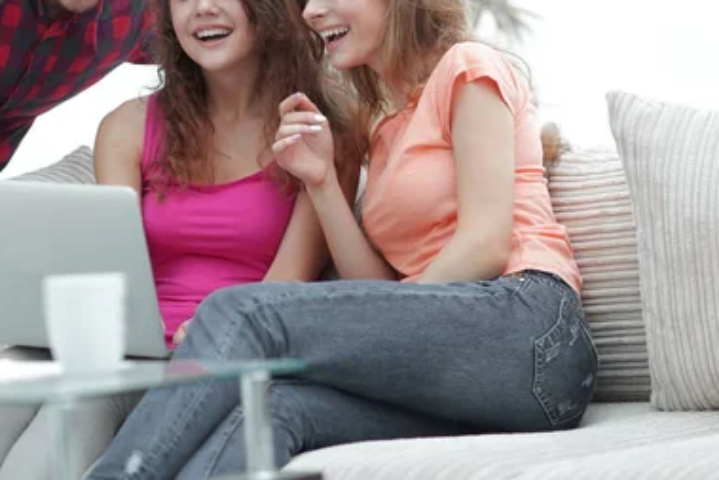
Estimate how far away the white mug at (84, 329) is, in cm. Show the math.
Edges: (84, 273), (84, 372)
True size ≈ 12.3 cm
Size in the image = 372 - 273 = 99 px
Focal length ≈ 2740 px
Depth = focal length · true size / size in the image = 2740 · 12.3 / 99 = 340.4 cm
